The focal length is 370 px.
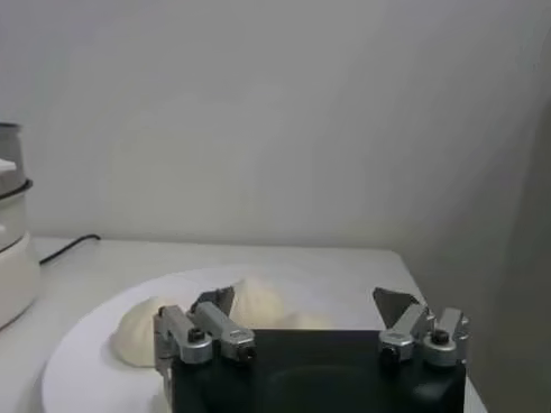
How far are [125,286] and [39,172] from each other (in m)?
0.33

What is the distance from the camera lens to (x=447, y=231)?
0.67m

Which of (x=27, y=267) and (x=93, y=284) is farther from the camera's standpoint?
(x=93, y=284)

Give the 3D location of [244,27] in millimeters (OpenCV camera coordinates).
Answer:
(-51, -293, 612)

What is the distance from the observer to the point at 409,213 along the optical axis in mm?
663

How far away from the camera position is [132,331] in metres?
0.35

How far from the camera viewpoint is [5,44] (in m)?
0.65

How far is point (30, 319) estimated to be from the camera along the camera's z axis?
1.509 feet

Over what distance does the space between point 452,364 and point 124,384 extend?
28.9 cm

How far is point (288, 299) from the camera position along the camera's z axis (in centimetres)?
49.8

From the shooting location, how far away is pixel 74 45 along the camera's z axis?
64.0 cm

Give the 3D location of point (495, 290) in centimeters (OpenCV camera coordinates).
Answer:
(41.8, 15.9, 68.6)

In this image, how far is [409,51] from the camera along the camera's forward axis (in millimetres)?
599

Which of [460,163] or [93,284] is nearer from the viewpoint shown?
[93,284]

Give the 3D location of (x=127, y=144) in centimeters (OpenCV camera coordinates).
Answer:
(-26.6, -11.2, 67.9)

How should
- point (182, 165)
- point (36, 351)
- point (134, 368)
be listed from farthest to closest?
point (182, 165), point (36, 351), point (134, 368)

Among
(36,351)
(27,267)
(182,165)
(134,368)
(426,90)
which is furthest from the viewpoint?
(182,165)

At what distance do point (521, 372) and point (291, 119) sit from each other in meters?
0.68

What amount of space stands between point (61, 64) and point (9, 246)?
377 mm

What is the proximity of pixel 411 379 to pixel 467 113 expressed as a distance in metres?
0.60

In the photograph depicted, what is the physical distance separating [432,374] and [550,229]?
0.68m

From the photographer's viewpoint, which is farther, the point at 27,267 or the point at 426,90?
the point at 426,90

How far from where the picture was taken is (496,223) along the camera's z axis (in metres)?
0.66
